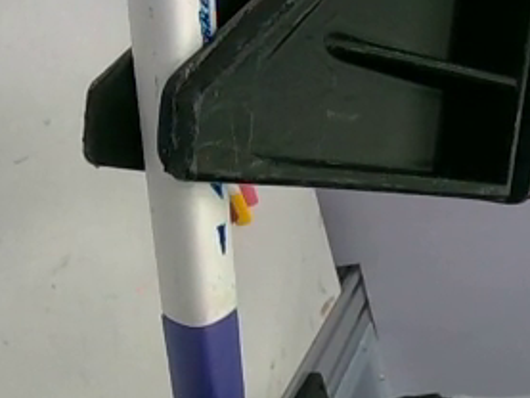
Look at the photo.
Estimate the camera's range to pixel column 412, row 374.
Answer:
87.0 centimetres
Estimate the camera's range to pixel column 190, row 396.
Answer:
12.4 centimetres
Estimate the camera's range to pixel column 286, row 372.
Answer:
64.4 centimetres
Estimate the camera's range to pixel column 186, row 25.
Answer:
11.1 centimetres
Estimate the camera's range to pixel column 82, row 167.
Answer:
43.8 centimetres
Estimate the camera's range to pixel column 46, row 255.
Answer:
39.7 centimetres
